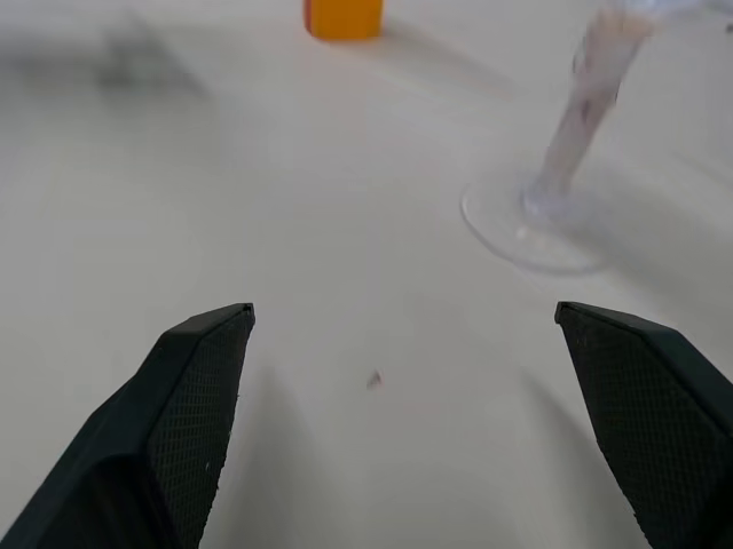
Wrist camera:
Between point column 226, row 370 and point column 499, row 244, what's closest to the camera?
That would be point column 226, row 370.
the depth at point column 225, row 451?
Depth: 8.3cm.
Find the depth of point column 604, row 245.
It's roughly 20.3cm from the lens.
